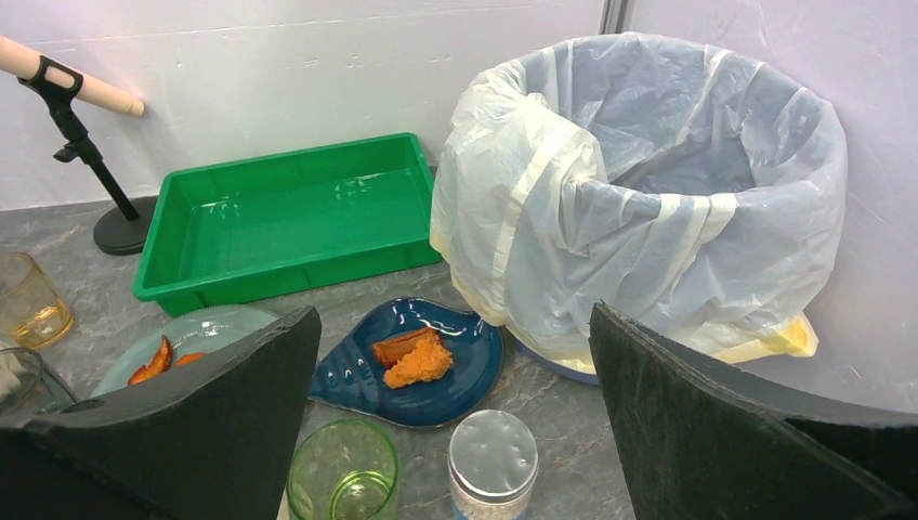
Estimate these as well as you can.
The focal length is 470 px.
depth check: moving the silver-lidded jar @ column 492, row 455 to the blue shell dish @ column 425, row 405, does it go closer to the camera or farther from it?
farther

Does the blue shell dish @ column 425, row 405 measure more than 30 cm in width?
no

